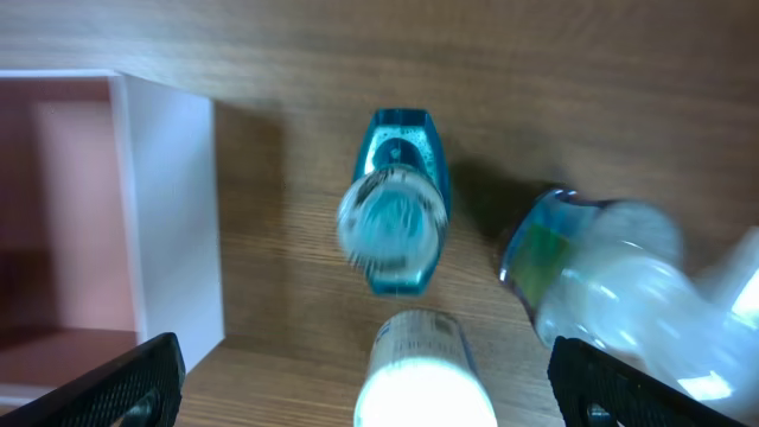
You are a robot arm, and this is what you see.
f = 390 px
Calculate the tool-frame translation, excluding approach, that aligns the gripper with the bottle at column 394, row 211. It's 5 mm right and 26 mm up in the gripper's frame.
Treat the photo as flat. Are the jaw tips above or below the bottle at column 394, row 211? The jaw tips appear below the bottle at column 394, row 211 in the photo.
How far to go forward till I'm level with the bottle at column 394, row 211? 27 mm from the fingertips.
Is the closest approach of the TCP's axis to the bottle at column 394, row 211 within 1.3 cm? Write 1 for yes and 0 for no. 0
